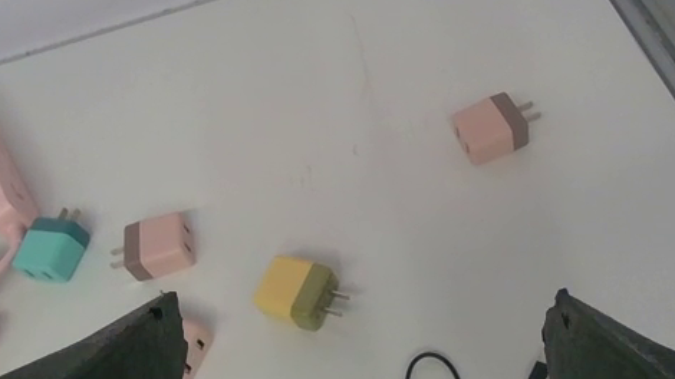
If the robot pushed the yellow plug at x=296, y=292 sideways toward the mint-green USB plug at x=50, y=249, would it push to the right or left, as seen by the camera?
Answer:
Left
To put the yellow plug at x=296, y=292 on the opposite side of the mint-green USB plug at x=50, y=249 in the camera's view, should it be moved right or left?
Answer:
Left
